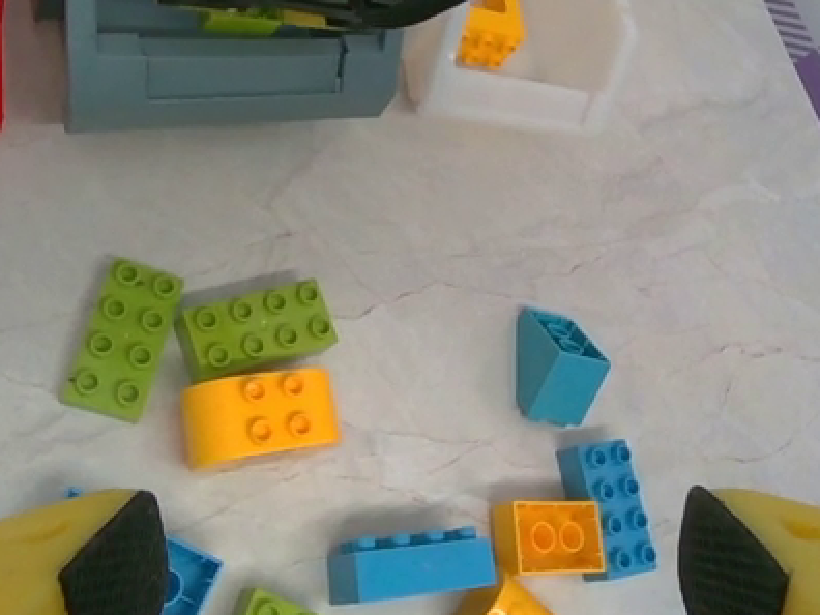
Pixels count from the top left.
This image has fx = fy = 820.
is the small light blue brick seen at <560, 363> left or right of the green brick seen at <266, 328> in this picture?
right
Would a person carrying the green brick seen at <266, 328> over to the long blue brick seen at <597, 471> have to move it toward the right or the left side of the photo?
right
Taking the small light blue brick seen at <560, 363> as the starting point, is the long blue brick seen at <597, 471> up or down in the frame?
down
